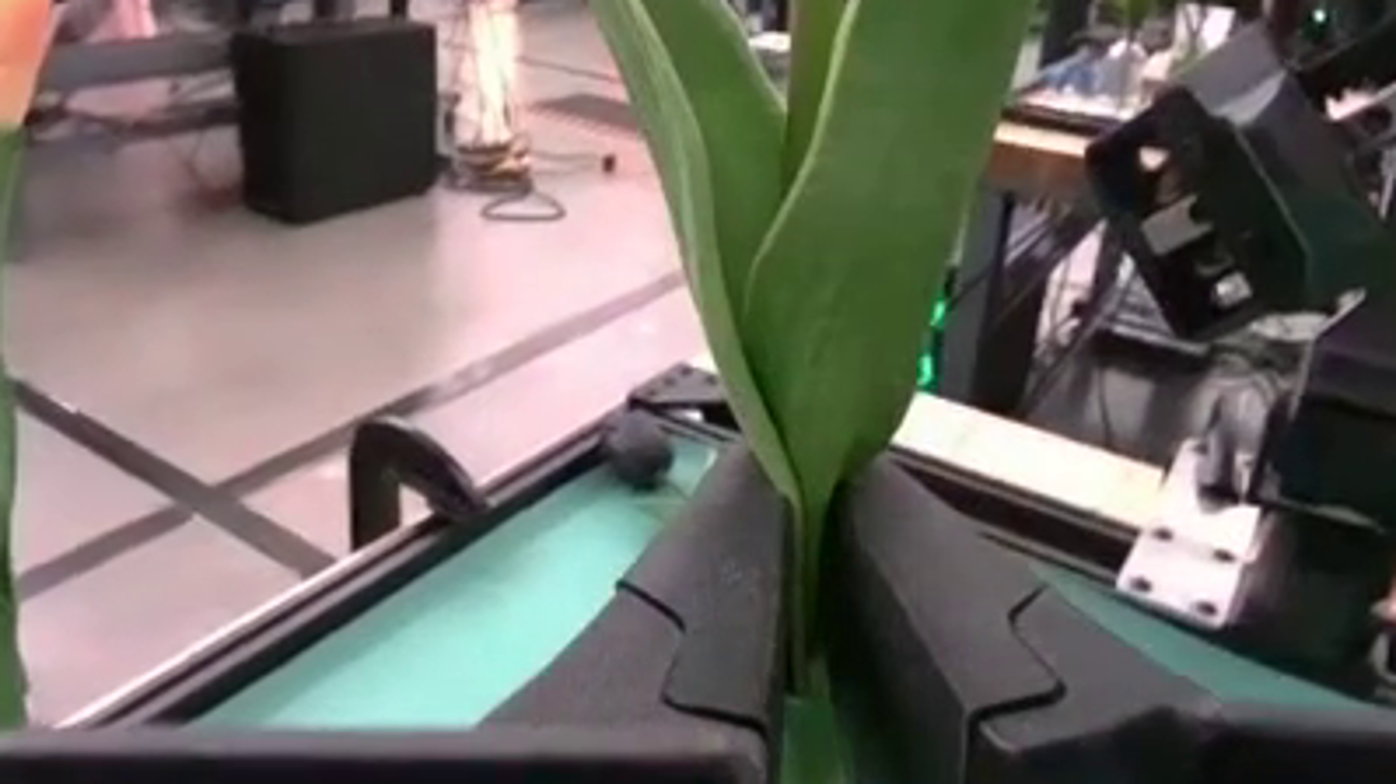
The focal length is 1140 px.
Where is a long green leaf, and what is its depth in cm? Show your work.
Position in the image: (851, 264)
Edges: (845, 30), (1006, 90)
Size in the image = √((1006 − 845)² + (90 − 30)²) = 172 px
Real size ≈ 1.4 cm
Depth = focal length × real size ÷ size in the image = 1140 × 1.4 ÷ 172 = 9.3 cm
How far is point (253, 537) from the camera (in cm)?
205.1
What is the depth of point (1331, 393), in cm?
46.2
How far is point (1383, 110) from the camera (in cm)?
22.7
